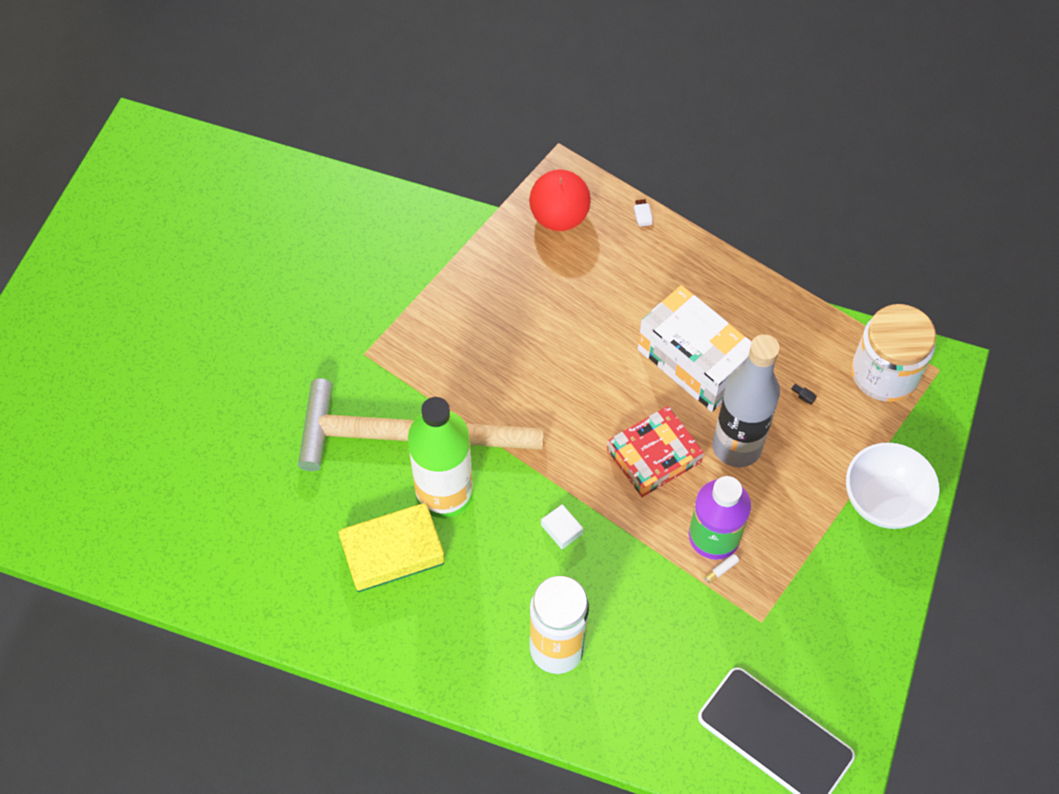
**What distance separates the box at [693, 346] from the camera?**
1.77 m

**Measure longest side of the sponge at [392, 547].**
0.10 m

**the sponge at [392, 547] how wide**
0.07 m

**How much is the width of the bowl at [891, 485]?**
0.10 m

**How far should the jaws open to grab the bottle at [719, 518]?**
0.06 m

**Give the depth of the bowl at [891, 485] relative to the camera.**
1.76 m

